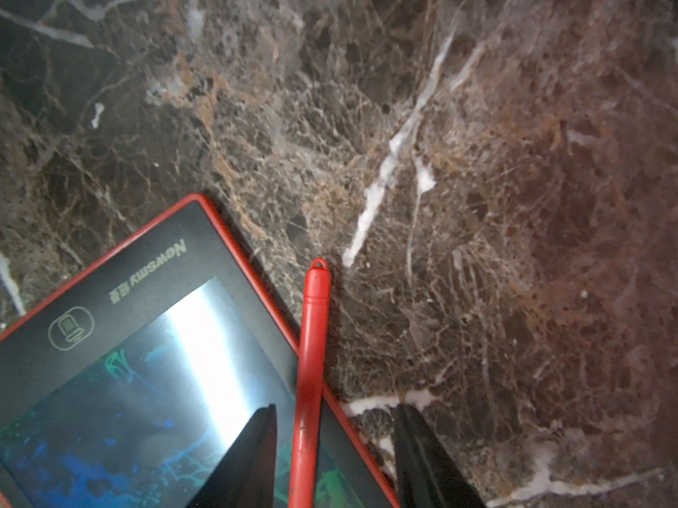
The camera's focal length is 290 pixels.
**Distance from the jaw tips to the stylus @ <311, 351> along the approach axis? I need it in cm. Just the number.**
1.7

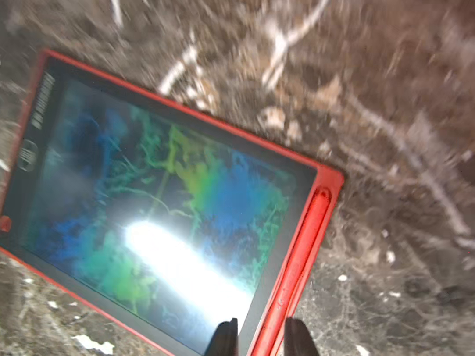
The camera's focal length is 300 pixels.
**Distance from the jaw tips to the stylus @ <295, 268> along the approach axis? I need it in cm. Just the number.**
6.4

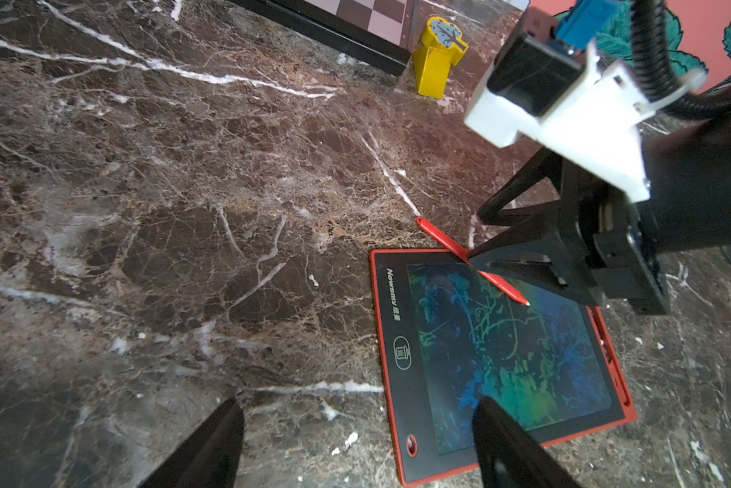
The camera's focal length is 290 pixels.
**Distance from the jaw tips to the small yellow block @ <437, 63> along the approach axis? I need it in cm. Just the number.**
28.1

